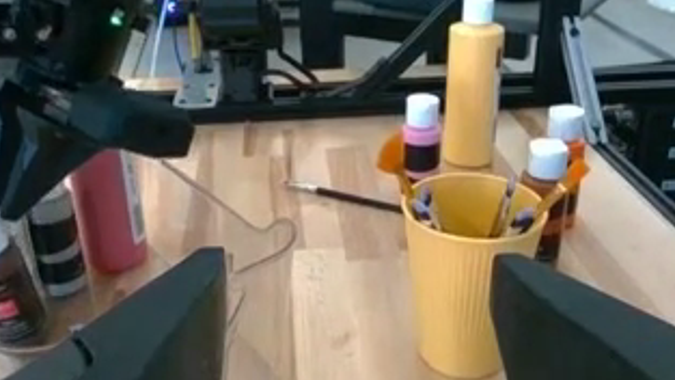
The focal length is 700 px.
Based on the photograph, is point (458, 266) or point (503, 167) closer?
point (458, 266)

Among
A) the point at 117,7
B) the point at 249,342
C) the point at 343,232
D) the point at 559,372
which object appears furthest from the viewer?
the point at 343,232

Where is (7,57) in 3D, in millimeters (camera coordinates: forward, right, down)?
(376, -184, -74)

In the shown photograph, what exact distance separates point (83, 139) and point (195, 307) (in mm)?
351

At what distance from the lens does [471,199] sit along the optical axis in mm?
441

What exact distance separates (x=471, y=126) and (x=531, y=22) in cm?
33.2

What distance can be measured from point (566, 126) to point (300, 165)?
10.72 inches

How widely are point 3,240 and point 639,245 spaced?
489mm

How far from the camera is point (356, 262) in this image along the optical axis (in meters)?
0.57

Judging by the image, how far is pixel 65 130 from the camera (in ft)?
1.30

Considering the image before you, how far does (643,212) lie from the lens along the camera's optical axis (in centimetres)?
63.7

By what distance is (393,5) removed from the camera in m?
1.02

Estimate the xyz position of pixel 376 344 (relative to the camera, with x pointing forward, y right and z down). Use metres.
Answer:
(0.481, 0.025, 0.104)

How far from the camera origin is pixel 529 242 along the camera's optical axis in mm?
400

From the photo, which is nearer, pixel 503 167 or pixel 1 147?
pixel 1 147

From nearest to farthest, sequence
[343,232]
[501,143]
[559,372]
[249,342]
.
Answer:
1. [559,372]
2. [249,342]
3. [343,232]
4. [501,143]

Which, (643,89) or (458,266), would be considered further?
(643,89)

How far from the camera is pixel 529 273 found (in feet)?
0.32

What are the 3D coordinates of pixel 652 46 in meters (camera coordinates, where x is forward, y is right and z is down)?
(3.337, 1.477, -0.677)

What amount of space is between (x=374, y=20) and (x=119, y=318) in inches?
40.19

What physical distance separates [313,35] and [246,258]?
63.6 cm

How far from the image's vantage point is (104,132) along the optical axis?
0.36m

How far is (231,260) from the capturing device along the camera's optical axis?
0.57m
